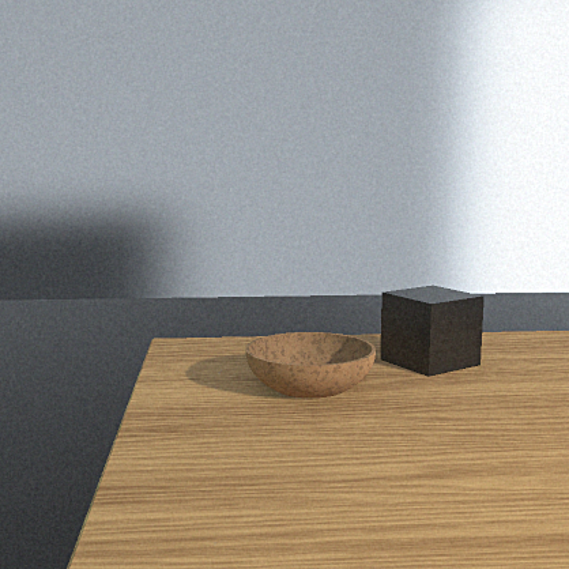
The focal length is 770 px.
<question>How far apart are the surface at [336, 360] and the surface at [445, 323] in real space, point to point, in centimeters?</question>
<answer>around 8.7 cm</answer>
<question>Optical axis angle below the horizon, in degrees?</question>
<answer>around 10°</answer>
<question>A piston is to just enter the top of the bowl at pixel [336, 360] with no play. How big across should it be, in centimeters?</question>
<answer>around 8.8 cm</answer>
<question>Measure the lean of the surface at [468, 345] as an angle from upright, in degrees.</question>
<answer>around 0°</answer>
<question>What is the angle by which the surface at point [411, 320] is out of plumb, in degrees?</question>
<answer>around 0°</answer>
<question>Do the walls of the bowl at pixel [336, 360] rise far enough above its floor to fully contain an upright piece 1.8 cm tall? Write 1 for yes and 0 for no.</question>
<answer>1</answer>
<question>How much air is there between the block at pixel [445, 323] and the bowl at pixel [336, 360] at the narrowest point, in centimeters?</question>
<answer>around 4.1 cm</answer>
